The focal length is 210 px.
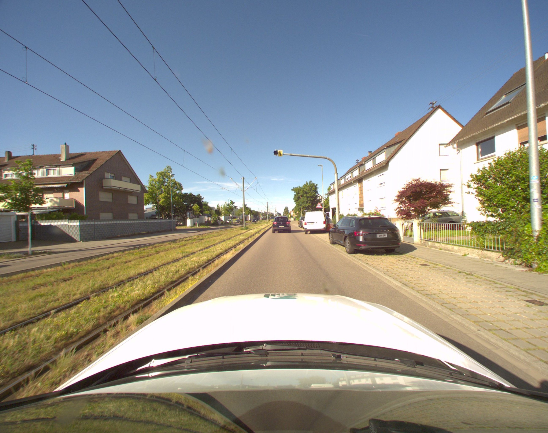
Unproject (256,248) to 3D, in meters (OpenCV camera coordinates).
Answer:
(-1.03, 1.60, 9.99)

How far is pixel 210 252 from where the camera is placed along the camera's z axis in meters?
8.98

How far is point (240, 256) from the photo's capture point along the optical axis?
26.5ft

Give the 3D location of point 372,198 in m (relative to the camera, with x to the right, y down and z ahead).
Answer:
(12.45, -2.18, 27.00)

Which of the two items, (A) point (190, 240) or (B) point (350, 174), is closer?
(A) point (190, 240)

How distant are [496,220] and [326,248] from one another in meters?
5.63

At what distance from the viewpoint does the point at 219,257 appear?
770cm

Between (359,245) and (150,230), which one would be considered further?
(150,230)

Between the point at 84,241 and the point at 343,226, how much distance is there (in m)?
21.2

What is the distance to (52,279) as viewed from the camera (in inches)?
224

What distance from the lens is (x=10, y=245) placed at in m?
14.6

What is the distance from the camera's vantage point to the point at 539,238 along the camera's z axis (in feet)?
15.3

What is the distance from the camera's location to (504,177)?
5.61 metres

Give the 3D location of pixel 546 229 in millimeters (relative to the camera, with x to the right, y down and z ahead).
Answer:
(6031, 308, 4601)

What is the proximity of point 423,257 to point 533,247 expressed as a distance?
2315 millimetres

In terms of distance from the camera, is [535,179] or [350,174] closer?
[535,179]

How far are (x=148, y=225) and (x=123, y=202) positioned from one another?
8071mm

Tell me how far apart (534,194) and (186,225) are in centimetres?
5229

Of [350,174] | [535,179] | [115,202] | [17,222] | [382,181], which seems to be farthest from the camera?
[350,174]

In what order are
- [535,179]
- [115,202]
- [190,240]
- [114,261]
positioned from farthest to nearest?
1. [115,202]
2. [190,240]
3. [114,261]
4. [535,179]

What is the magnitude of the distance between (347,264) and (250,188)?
2323 centimetres

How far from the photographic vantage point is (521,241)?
4.98 meters

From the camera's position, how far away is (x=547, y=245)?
181 inches
